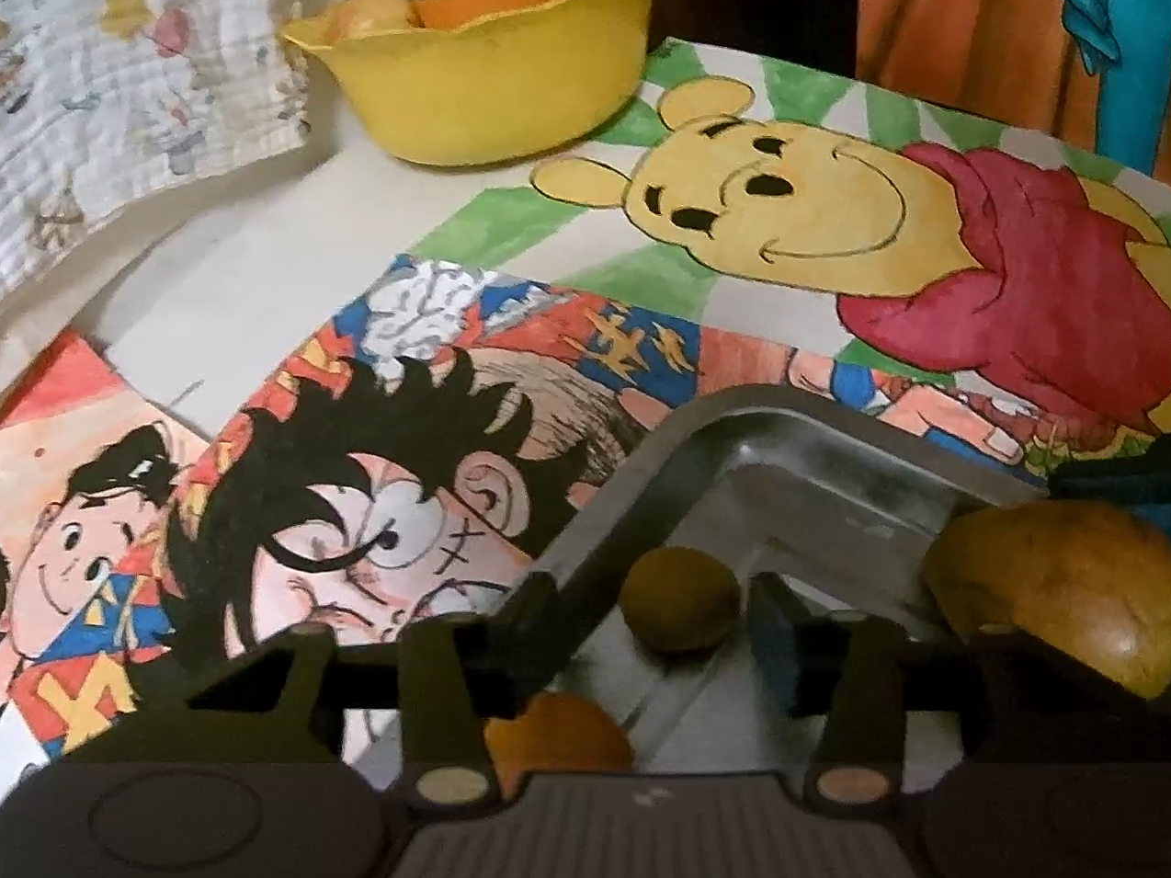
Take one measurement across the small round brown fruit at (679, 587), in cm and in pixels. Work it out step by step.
Real size ~ 2.7 cm
Edges: (679, 546), (679, 653)
Size in the image = 653 - 546 = 107 px
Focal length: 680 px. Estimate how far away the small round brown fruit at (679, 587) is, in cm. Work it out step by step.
Depth = focal length * real size / size in the image = 680 * 2.7 / 107 = 17.2 cm
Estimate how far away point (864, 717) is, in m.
0.07
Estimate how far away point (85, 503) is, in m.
0.22
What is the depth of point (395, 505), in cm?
21.0
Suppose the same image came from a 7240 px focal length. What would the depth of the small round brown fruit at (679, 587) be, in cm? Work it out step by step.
Depth = focal length * real size / size in the image = 7240 * 2.7 / 107 = 182.7 cm
